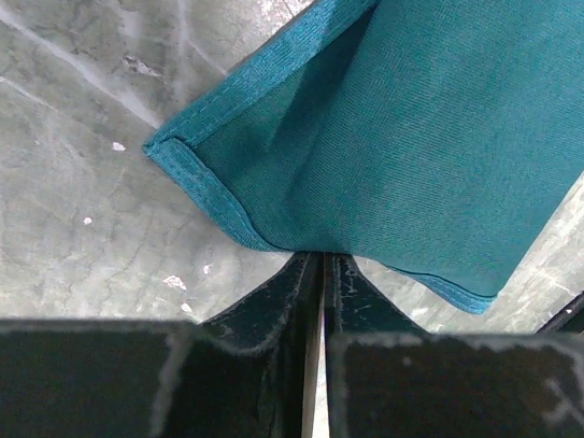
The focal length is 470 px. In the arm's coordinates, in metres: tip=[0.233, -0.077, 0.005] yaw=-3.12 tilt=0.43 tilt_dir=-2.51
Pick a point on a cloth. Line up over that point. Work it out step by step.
Cloth: pixel (393, 142)
Spot straight below the gripper: (322, 239)
Gap right in the image ≈ 0.011 m
Gap up in the image ≈ 0.048 m
Image right, in the arm's axes = (cos(yaw), sin(yaw)) = (cos(-3.12), sin(-3.12)) = (-1.000, -0.022)
Image up, in the arm's axes = (-sin(yaw), cos(yaw)) = (0.022, -1.000)
Move = gap right · image right + gap up · image up = 0.011 · (-1.000, -0.022) + 0.048 · (0.022, -1.000) = (-0.010, -0.048) m
Goal = tip + move = (0.233, -0.077) + (-0.010, -0.048) = (0.223, -0.125) m
Length of the move = √((-0.010)² + (-0.048)²) = 0.049 m
Lined up before moving (within 0.02 m)? 0.049 ≥ 0.02, so no
